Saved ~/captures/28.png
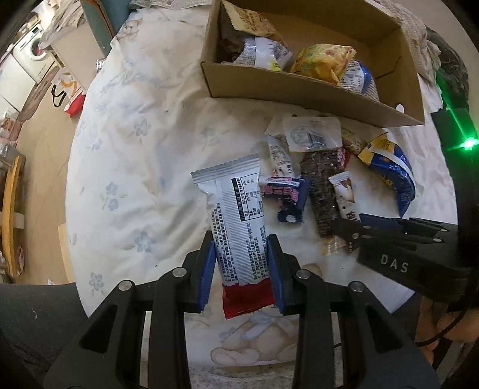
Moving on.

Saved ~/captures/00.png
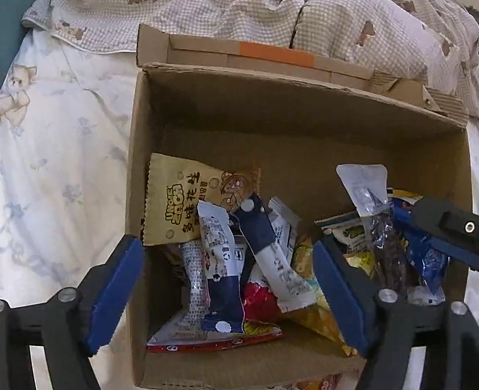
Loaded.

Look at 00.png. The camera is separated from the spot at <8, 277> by 18.6 cm.
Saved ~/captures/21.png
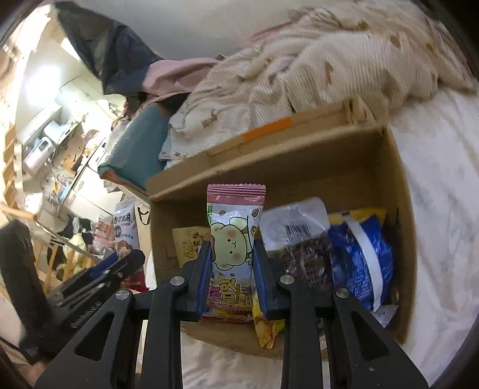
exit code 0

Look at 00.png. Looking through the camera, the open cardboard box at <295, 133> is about 24.4 cm away.
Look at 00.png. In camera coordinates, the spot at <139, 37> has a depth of 12.7 cm.
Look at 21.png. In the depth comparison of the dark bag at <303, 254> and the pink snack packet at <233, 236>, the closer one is the pink snack packet.
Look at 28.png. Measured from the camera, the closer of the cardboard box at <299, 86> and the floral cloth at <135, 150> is the cardboard box.
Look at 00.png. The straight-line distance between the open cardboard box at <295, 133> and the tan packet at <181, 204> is 12.9 cm.
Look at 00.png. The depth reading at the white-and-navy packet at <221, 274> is 16.7 cm.
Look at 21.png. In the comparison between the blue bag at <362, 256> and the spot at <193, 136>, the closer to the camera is the blue bag at <362, 256>.
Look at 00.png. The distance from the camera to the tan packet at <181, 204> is 17.7 cm.
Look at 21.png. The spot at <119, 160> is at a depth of 49.1 cm.
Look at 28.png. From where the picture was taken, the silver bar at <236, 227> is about 10.7 cm away.
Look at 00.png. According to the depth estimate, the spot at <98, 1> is 37.1 cm from the camera.
